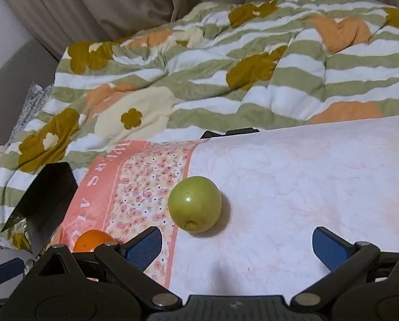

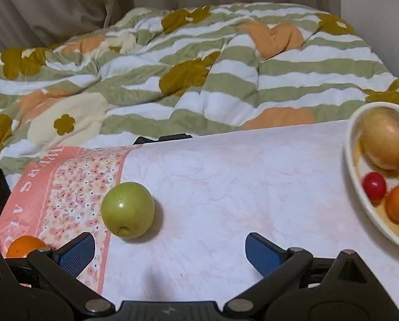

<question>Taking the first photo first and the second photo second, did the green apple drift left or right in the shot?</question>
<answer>left</answer>
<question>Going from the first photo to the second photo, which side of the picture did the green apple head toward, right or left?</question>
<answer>left</answer>
